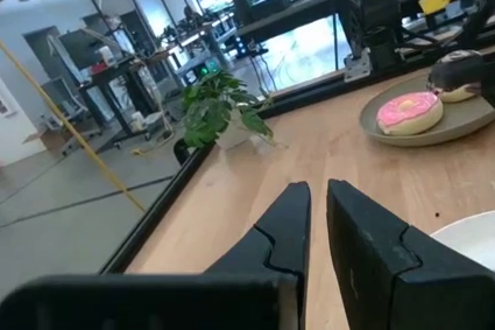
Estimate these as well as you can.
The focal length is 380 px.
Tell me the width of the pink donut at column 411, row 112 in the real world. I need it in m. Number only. 0.079
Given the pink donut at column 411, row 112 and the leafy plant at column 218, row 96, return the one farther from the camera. leafy plant
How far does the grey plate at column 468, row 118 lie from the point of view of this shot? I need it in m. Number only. 0.448
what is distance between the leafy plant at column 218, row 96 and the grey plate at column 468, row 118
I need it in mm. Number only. 399
